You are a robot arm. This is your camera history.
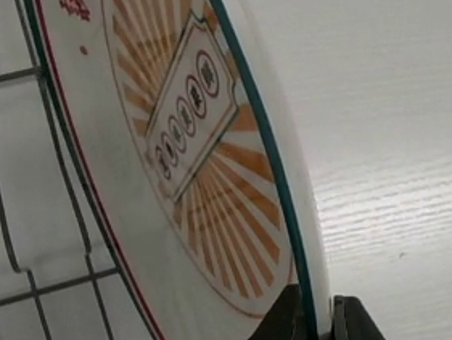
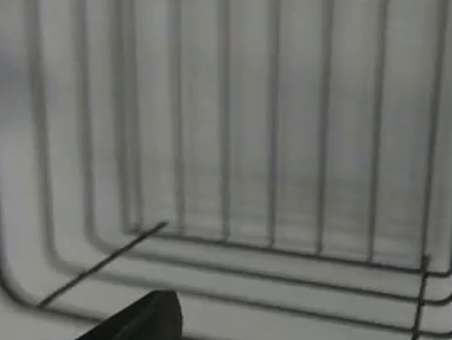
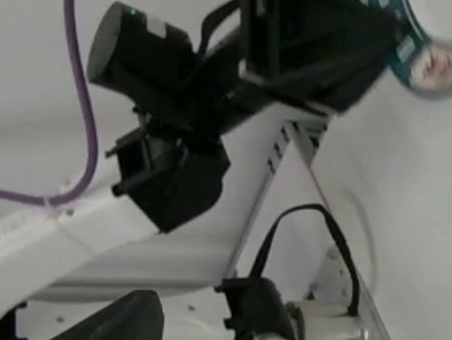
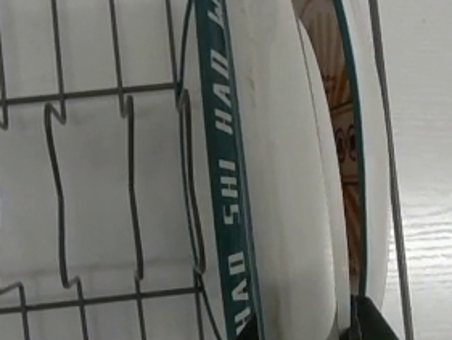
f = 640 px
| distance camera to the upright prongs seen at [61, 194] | 14.6 inches |
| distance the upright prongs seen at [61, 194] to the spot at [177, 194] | 2.5 inches |
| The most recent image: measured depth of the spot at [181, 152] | 14.3 inches |
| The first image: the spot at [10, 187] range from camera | 14.1 inches |
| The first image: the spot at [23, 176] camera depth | 14.2 inches |
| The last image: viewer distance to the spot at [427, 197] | 13.9 inches |
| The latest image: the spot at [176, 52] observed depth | 14.6 inches |
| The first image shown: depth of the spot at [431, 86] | 14.6 inches |
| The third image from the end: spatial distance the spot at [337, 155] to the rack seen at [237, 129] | 2.5 inches |
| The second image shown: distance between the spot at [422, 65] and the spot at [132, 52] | 7.2 inches |
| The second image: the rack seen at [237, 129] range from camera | 15.3 inches |
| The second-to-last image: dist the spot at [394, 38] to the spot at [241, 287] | 15.2 inches |
